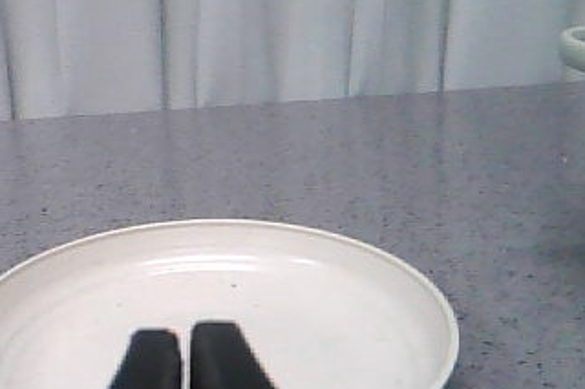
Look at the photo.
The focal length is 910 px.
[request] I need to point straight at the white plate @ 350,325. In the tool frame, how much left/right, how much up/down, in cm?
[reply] right 7.8 cm, down 13.6 cm
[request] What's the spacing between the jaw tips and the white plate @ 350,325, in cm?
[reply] 27.8 cm
